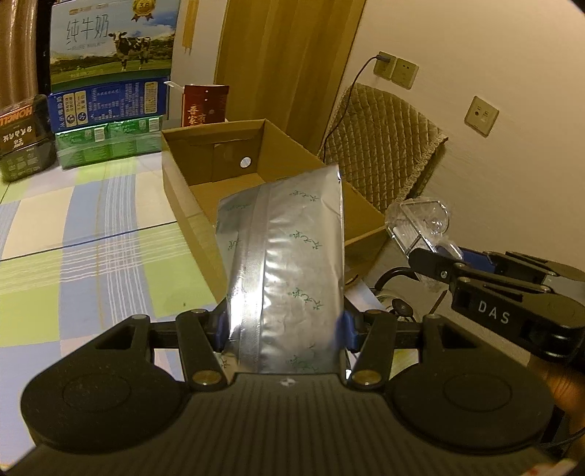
[request] Would you say the silver foil pouch @ column 289, row 256 sits under 70 millimeters away from the camera? Yes or no?
[reply] No.
[request] Would you say the checked tablecloth @ column 91, row 234 sits under 190 millimeters away from the camera? Yes or no?
[reply] No.
[request] Would you say point column 124, row 261 sits under 600 millimeters away from the camera? Yes or no?
[reply] Yes.
